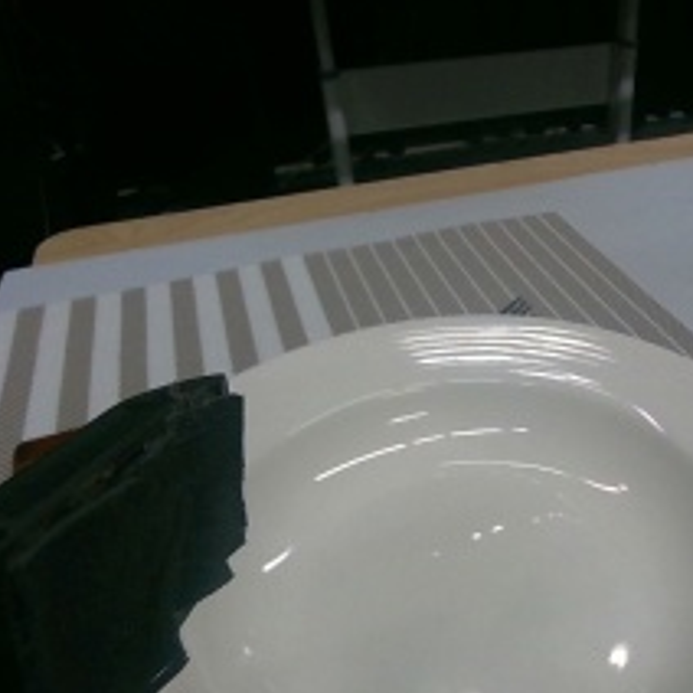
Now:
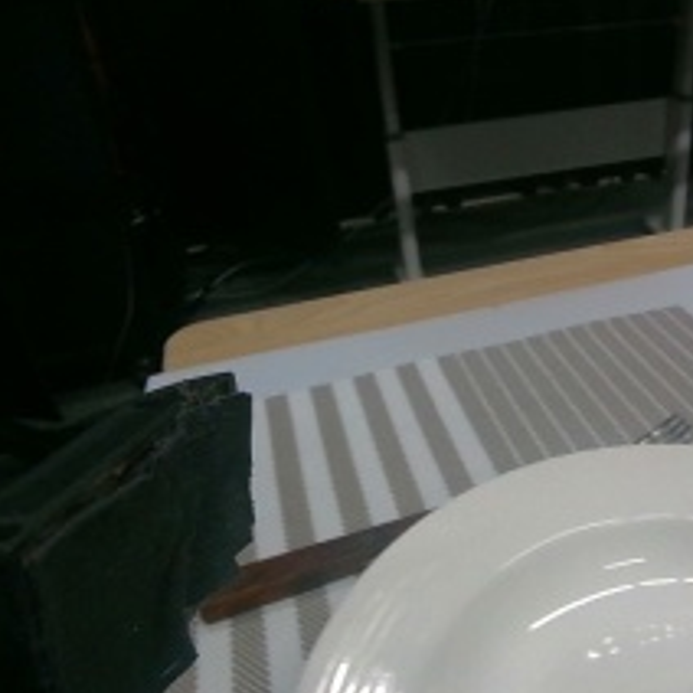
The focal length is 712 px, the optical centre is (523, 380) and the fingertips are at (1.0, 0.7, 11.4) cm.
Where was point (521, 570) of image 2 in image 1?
[319, 429]
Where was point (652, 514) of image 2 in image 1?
[463, 377]
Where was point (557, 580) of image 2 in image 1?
[355, 436]
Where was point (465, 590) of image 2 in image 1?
[260, 442]
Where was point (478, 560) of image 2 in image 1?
[279, 417]
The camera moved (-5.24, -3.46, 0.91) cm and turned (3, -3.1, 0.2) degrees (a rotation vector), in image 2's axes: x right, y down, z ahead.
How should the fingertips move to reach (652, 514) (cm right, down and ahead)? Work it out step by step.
In image 1: (463, 377)
Lens distortion: small
With the camera's turn undone = (463, 377) rotated by (-3, 3.1, -0.2) degrees = (502, 414)
Parallax in x = 502 - 652 = -150 px
Pixels from centre = 502 - 523 = -21 px
Depth = (focal length × move right - pixels from centre × move ahead) / parallax = (712 × (-5.24) - (-21) × 0.91) / (-150) = (-3730.88 - (-19.11)) / (-150) = -3711.77 / (-150) = 24.7 cm
Right of the camera = (x - centre x) × depth / focal length = (652 - 523) × 24.7 / 712 = 4.5 cm
Down from the camera = (y - centre y) × depth / focal length = (514 - 380) × 24.7 / 712 = 4.6 cm
From the fingertips = (right, down, depth) - fingertips = (4.5, 4.6, 24.7) - (1.0, 0.7, 11.4) = (3.5, 3.9, 13.3) cm
Would the fingertips close on that exact spot? no
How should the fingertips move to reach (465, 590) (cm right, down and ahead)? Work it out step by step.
In image 1: (260, 442)
Lens distortion: small
With the camera's turn undone = (260, 442) rotated by (-3, 3.1, -0.2) degrees = (302, 479)
Parallax in x = 302 - 465 = -163 px
Pixels from centre = 302 - 523 = -221 px
Depth = (focal length × move right - pixels from centre × move ahead) / parallax = (712 × (-5.24) - (-221) × 0.91) / (-163) = (-3730.88 - (-201.11)) / (-163) = -3529.77 / (-163) = 21.7 cm
Right of the camera = (x - centre x) × depth / focal length = (465 - 523) × 21.7 / 712 = -1.8 cm
Down from the camera = (y - centre y) × depth / focal length = (590 - 380) × 21.7 / 712 = 6.4 cm
From the fingertips = (right, down, depth) - fingertips = (-1.8, 6.4, 21.7) - (1.0, 0.7, 11.4) = (-2.8, 5.7, 10.3) cm
Would the fingertips close on that exact spot? no
